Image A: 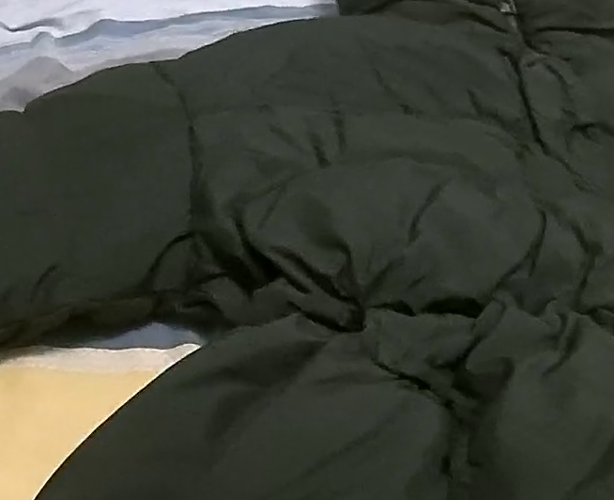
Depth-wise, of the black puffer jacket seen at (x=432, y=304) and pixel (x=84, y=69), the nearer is the black puffer jacket seen at (x=432, y=304).
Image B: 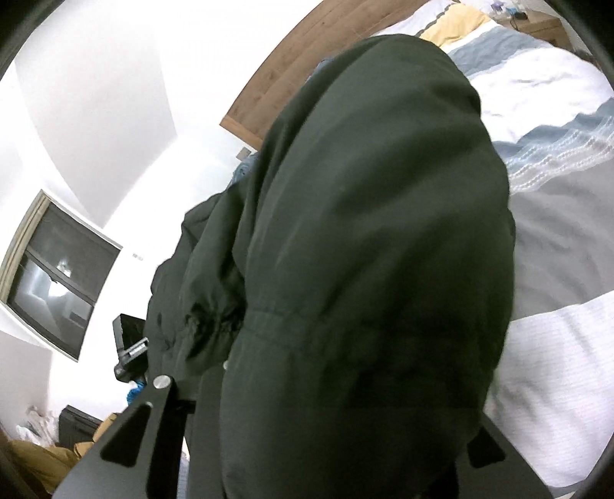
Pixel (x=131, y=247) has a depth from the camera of 1393 mm.
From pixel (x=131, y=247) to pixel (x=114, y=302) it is 419 mm.
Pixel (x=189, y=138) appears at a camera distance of 1780 mm.
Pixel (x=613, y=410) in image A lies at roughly 154 mm from the camera.
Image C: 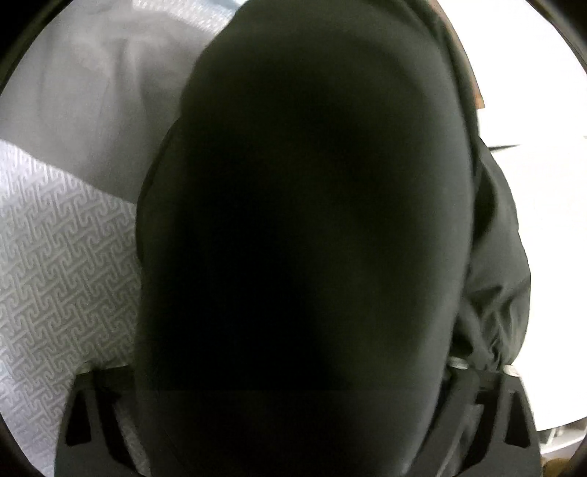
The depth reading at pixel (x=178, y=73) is 76 mm.
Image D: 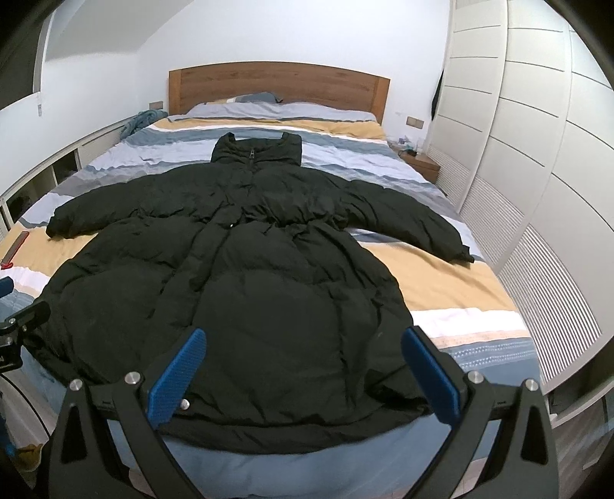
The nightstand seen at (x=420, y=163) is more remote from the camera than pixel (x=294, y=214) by 1111 mm.
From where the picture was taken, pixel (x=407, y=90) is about 1445 mm away.
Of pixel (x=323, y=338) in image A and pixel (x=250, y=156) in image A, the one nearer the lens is pixel (x=323, y=338) in image A.
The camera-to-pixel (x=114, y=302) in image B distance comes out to 1239 mm.
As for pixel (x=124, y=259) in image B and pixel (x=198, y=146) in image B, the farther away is pixel (x=198, y=146) in image B.
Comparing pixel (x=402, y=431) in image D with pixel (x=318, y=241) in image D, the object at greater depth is pixel (x=318, y=241) in image D.
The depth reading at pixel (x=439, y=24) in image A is 442 mm.
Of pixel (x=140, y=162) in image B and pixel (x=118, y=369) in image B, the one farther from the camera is pixel (x=140, y=162) in image B.
